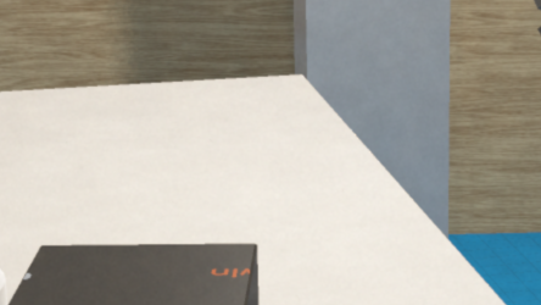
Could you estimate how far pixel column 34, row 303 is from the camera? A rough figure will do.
0.5 meters
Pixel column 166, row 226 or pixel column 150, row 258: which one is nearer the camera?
pixel column 150, row 258
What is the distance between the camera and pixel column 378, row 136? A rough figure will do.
2.6 meters
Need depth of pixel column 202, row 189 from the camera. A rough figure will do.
1.3 meters
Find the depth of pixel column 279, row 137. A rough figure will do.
1.5 meters
